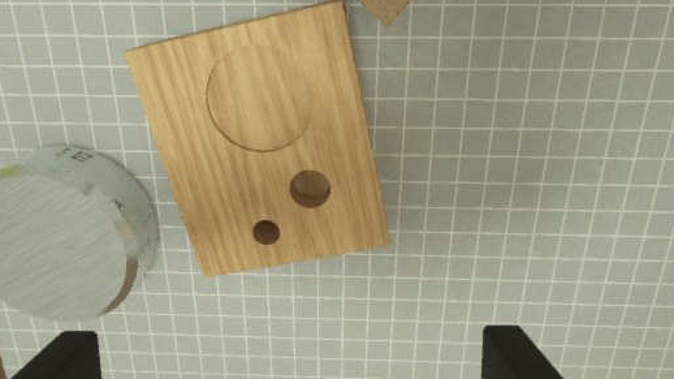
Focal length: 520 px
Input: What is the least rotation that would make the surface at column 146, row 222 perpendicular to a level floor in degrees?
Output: 0
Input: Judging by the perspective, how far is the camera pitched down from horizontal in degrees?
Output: 68
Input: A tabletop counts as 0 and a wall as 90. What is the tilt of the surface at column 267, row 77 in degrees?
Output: 0
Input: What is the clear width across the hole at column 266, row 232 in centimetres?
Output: 1.3
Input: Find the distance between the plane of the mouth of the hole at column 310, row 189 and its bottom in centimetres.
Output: 1.5
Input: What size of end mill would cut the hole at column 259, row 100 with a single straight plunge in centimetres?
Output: 4.6
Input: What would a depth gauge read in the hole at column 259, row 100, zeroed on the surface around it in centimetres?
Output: 0.3
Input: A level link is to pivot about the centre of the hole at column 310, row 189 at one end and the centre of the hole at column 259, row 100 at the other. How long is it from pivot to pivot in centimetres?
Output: 4.5
